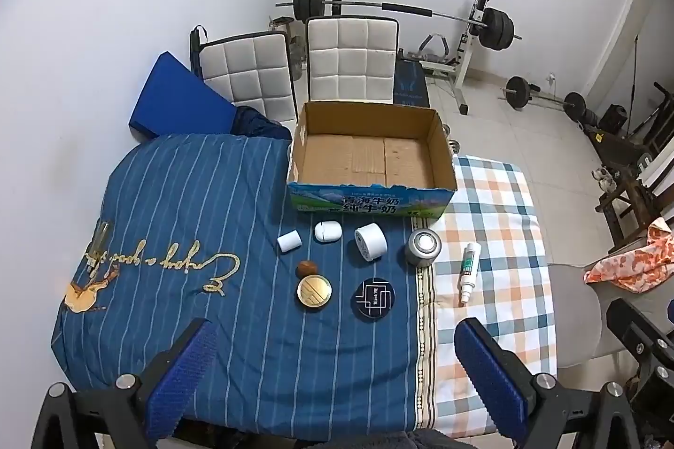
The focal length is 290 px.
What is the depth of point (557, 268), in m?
0.849
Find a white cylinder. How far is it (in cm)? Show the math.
Location: (370, 239)
Opposite edges: (364, 226), (378, 257)
Size in the image = sqrt((378 - 364)^2 + (257 - 226)^2) = 34 px
Real size ≈ 6.4 cm
Depth = focal length * real size / size in the image = 290 * 6.4 / 34 = 54.6 cm
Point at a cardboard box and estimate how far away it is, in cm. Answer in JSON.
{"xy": [368, 158], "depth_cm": 68.6}
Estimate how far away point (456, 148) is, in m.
1.544
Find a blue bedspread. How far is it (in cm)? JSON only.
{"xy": [196, 207], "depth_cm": 61.7}
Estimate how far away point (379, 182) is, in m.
0.655
